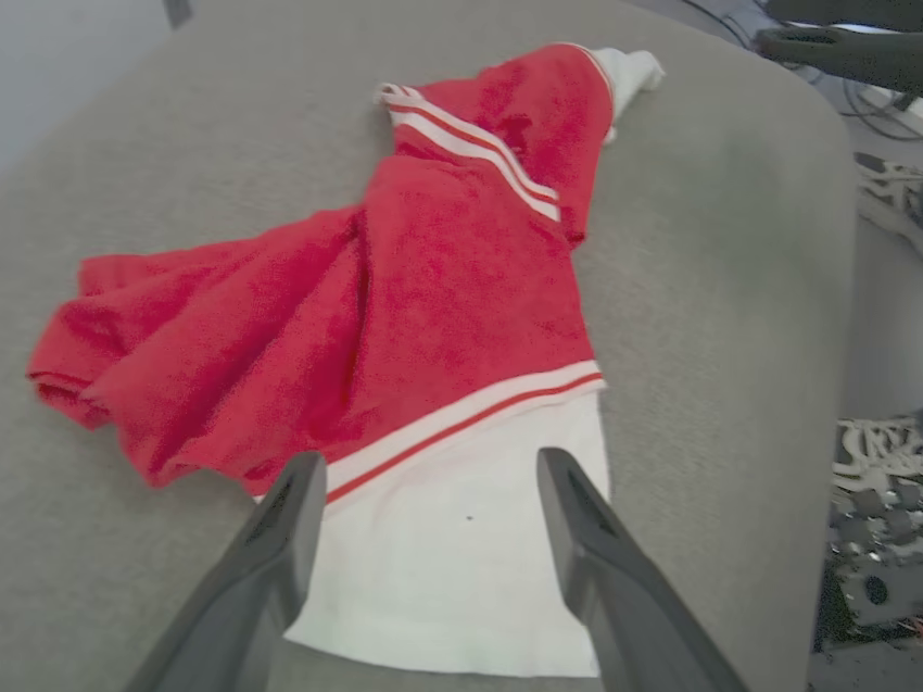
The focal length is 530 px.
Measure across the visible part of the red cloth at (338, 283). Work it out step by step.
Physical size: about 28.9 cm
Edges: (46, 402), (592, 180)
Size in pixels = sqrt((592 - 46)^2 + (402 - 180)^2) = 589 px
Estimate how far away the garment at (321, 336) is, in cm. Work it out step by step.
Physical size: about 23.8 cm
Edges: (61, 307), (597, 368)
Size in pixels = sqrt((597 - 61)^2 + (368 - 307)^2) = 539 px
Depth = focal length * physical size / size in pixels = 530 * 23.8 / 539 = 23.4 cm
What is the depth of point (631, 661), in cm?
6.3
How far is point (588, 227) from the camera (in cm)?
30.8
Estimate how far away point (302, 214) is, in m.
0.298
